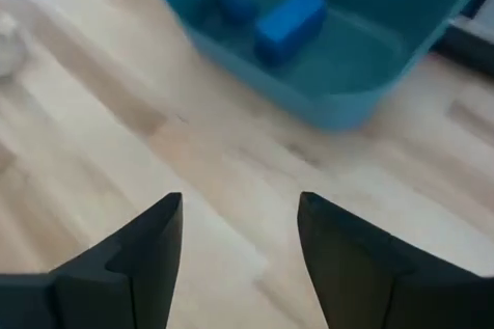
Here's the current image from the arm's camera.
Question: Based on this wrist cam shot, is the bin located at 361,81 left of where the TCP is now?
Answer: No.

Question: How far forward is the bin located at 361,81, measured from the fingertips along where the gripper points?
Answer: Looks like 19.8 centimeters.

